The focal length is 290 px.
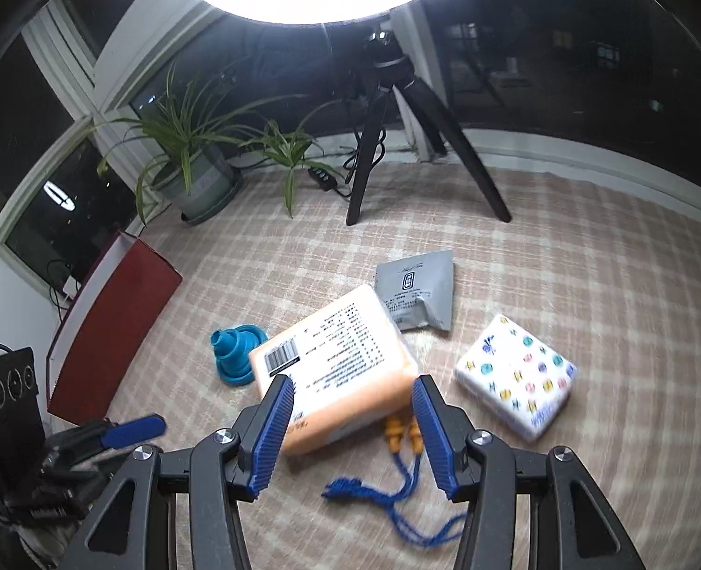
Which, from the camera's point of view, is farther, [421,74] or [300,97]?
[300,97]

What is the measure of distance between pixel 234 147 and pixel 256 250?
12.50 inches

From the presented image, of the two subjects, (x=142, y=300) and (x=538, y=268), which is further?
(x=142, y=300)

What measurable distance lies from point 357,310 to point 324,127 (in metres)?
0.366

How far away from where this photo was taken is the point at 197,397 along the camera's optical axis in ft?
0.839

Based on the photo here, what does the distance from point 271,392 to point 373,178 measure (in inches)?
12.87

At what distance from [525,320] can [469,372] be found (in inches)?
2.94

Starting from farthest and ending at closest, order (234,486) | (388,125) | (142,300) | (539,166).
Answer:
1. (388,125)
2. (142,300)
3. (539,166)
4. (234,486)

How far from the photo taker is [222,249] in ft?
1.288

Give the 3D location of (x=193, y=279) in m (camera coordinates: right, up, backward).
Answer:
(-0.229, 0.012, -0.378)

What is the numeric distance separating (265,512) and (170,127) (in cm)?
53.9

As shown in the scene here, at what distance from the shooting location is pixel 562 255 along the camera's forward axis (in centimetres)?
21.3

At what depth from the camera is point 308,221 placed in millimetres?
354

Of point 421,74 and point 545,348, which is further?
point 421,74

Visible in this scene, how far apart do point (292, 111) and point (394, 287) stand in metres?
0.321

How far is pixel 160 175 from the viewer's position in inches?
17.67

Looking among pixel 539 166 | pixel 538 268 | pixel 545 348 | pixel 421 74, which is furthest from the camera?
pixel 539 166

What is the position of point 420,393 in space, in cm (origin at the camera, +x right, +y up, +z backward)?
(2.7, -4.1, -10.3)

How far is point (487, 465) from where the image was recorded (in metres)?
0.059

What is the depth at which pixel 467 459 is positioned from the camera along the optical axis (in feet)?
0.216

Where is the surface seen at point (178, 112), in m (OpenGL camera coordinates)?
(-0.292, 0.302, -0.365)

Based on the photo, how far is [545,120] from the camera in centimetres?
26.7

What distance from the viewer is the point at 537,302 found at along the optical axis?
0.653ft
